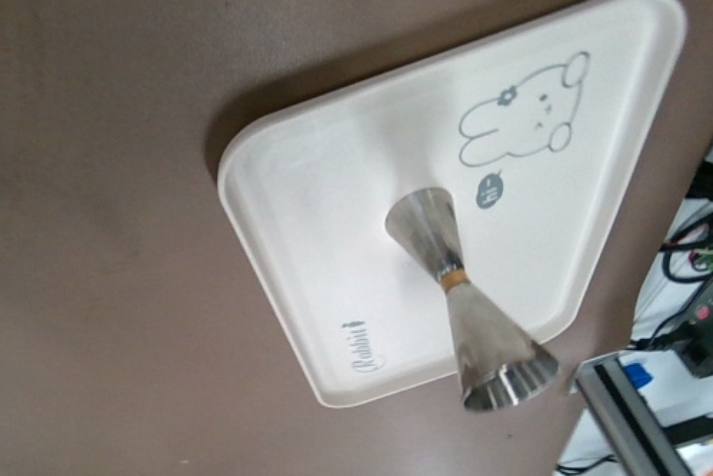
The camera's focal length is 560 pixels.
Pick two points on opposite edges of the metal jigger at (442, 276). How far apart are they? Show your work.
True size ≈ 12.5 cm
Endpoints: (396, 204), (521, 400)
Apparent size = √((521 - 396)² + (400 - 204)²) = 232 px
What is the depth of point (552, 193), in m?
0.332
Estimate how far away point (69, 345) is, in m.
0.345
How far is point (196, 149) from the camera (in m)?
0.250
